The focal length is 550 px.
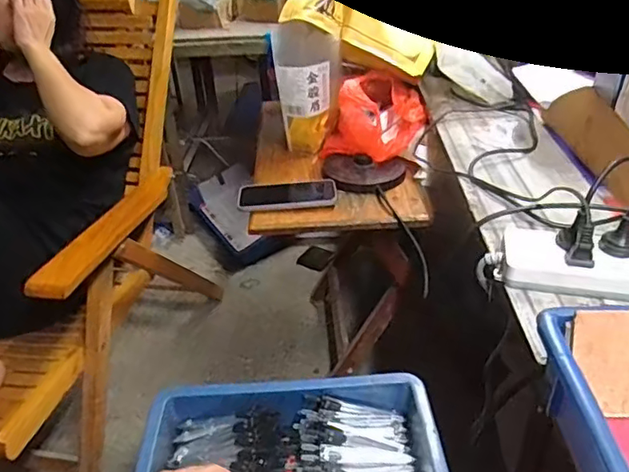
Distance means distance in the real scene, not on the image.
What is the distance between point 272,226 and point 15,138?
51.5 cm

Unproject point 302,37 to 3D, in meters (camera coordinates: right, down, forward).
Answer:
(-0.021, -0.331, 0.918)

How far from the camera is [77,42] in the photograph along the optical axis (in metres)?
1.065

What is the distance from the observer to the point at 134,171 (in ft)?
3.875

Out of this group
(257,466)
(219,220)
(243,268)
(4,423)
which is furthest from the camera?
(219,220)

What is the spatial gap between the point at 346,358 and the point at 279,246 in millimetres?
550

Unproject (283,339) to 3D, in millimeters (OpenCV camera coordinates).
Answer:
(-78, 263, 1397)

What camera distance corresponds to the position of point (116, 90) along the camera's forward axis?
3.585ft

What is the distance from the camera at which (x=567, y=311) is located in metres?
0.423

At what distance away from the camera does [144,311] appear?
4.837 ft

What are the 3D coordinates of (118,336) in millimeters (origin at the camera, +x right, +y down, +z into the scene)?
(-497, 255, 1399)

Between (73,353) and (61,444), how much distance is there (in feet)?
1.211

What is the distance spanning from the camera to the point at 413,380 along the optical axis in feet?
1.956

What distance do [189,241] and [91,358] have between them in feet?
2.516

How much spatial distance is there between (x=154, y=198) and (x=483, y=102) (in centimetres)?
63.6

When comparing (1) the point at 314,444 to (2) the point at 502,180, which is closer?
(1) the point at 314,444

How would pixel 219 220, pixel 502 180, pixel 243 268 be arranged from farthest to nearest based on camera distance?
pixel 219 220 → pixel 243 268 → pixel 502 180

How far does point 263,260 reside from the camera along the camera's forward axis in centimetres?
163.6

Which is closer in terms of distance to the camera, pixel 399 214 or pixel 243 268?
pixel 399 214

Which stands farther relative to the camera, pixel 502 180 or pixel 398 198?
pixel 398 198

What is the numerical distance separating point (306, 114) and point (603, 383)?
690mm

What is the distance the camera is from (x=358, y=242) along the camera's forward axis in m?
1.393

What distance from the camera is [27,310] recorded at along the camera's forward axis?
40.25 inches
